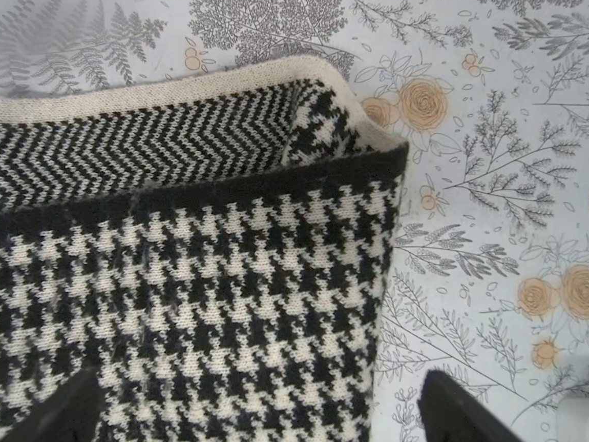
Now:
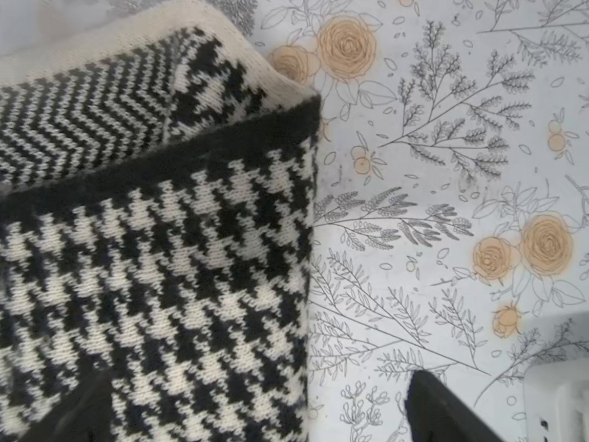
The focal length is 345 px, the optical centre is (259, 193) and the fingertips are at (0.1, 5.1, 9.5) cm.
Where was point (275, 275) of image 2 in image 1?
[364, 280]
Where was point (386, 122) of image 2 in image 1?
[451, 169]
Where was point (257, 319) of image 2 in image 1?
[344, 315]
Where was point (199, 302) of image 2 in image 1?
[300, 293]
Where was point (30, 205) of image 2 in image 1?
[170, 200]
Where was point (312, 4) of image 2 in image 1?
[397, 66]
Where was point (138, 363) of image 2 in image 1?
[245, 336]
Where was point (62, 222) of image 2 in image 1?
[193, 216]
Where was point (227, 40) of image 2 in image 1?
[339, 91]
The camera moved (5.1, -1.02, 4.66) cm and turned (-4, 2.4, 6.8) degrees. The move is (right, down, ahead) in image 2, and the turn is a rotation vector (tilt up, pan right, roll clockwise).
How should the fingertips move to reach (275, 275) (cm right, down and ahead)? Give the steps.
Match in image 1: (364, 280)
Lens distortion: small
Without the rotation = (364, 280) rotated by (4, -2.4, -6.8) degrees = (355, 242)
Parallax in x = 355 − 275 = 80 px
Pixels from centre = 355 − 259 = 96 px
Depth = (focal length × move right − pixels from centre × move ahead) / parallax = (345 × 5.1 − 96 × 4.66) / 80 = (1759.5 − 447.36) / 80 = 1312.14 / 80 = 16.4 cm
Right of the camera ≈ 0.8 cm
Down from the camera ≈ 3.6 cm
Offset = (right, down, depth) − fingertips = (0.8, 3.6, 16.4) − (0.1, 5.1, 9.5) = (0.7, -1.5, 6.9) cm
If I closed now, would that point be between the fingertips? no
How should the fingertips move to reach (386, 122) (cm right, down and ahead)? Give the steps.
Match in image 1: (451, 169)
Lens distortion: small
Without the rotation = (451, 169) rotated by (4, -2.4, -6.8) degrees = (429, 124)
Parallax in x = 429 − 386 = 43 px
Pixels from centre = 429 − 259 = 170 px
Depth = (focal length × move right − pixels from centre × move ahead) / parallax = (345 × 5.1 − 170 × 4.66) / 43 = (1759.5 − 792.2) / 43 = 967.3 / 43 = 22.5 cm
Right of the camera ≈ 8.3 cm
Down from the camera ≈ -4.3 cm
Offset = (right, down, depth) − fingertips = (8.3, -4.3, 22.5) − (0.1, 5.1, 9.5) = (8.2, -9.4, 13.0) cm
If I closed now, would that point be between the fingertips? no
